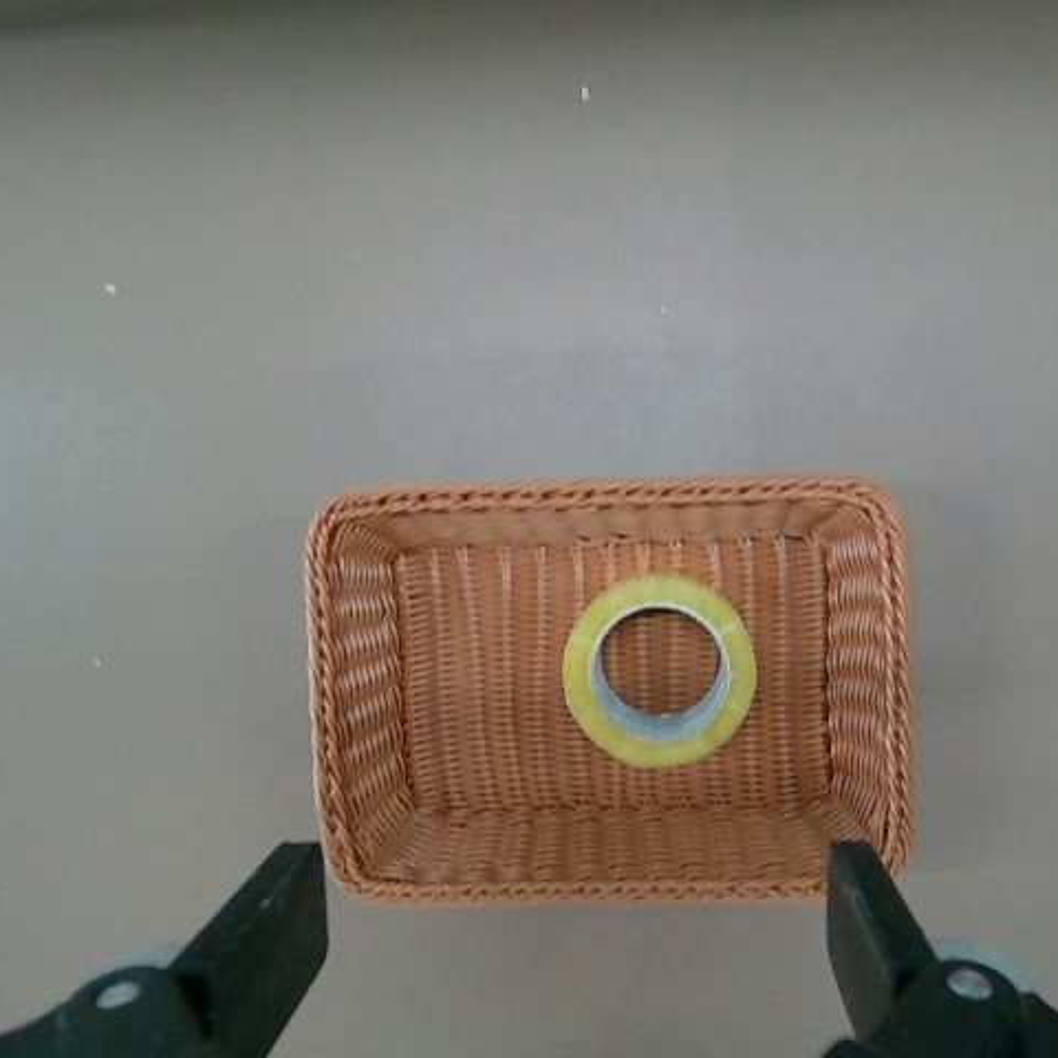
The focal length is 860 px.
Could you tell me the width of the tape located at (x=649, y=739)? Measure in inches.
The tape located at (x=649, y=739) is roughly 4.3 inches across.
